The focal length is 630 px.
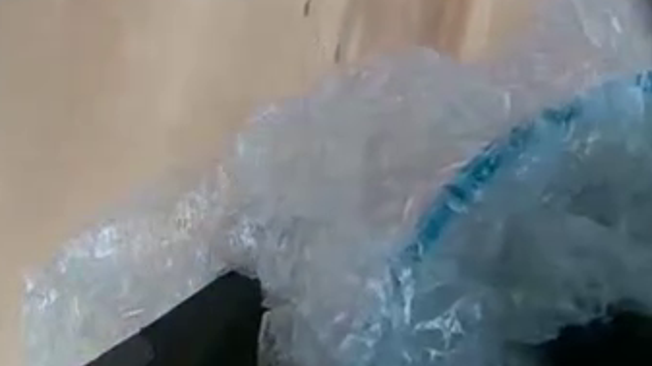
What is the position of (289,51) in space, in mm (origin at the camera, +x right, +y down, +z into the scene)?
(-11, -38, 182)

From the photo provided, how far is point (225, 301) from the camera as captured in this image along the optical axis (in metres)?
0.08

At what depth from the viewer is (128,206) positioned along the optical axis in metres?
0.18

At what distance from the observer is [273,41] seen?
183 mm

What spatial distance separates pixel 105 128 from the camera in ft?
0.60

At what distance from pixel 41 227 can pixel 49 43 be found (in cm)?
5.5

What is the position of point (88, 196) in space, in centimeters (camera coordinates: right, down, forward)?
(-6.8, 0.4, 18.1)

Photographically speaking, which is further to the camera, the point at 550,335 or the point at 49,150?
the point at 49,150

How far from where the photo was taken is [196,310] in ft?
0.27

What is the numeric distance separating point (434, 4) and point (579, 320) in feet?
0.39

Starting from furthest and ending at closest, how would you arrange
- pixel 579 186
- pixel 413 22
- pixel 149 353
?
pixel 413 22 > pixel 579 186 > pixel 149 353

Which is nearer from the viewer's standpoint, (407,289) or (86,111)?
(407,289)

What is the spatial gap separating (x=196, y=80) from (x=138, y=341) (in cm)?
12.1

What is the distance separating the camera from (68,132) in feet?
0.60

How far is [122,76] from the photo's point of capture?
0.607 feet

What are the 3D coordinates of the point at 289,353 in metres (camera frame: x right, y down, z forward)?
(-0.006, 0.026, 0.096)

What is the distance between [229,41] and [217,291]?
11.3 centimetres

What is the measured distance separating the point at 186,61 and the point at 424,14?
71 millimetres

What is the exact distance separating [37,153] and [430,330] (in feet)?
0.45

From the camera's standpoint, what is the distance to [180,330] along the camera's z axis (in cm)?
7.5

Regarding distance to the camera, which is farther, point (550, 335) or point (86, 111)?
point (86, 111)

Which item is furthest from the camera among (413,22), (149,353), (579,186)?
(413,22)

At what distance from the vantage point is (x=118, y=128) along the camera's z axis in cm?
18.3
